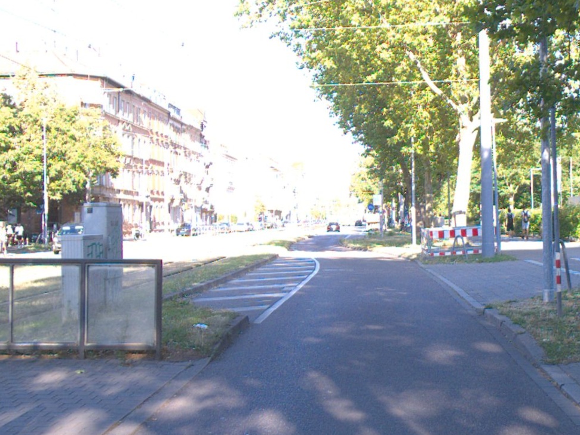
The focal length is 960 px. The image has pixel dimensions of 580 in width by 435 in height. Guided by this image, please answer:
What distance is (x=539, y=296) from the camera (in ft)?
52.8

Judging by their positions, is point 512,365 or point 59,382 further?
point 512,365

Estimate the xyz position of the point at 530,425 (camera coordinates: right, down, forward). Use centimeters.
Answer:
(168, 139, 663)

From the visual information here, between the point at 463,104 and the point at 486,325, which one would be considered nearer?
the point at 486,325

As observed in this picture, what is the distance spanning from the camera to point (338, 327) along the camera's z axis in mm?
12405

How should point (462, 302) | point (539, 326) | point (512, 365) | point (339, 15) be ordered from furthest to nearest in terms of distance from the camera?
point (339, 15), point (462, 302), point (539, 326), point (512, 365)

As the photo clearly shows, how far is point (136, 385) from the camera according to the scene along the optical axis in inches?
329

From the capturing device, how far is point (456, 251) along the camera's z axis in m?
33.9

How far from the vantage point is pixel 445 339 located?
11.1 metres

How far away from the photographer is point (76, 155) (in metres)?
72.1

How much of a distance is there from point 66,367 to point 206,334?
167cm

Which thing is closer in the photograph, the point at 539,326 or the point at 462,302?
the point at 539,326

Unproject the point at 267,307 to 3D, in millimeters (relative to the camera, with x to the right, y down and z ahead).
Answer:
(-342, 1356, 15470)

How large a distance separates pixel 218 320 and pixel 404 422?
16.7 feet

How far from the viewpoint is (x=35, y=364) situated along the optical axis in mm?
9406

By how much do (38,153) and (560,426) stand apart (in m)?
67.3

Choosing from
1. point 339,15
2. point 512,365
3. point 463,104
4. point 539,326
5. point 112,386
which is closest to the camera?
point 112,386

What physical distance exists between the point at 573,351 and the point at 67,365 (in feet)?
16.1

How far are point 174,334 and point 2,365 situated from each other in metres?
1.82

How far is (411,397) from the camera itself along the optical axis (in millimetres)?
7755

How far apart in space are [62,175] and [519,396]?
222 ft

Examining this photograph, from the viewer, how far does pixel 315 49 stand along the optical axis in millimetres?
37907

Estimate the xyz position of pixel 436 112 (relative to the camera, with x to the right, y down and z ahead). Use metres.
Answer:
(6.73, -4.63, 43.98)
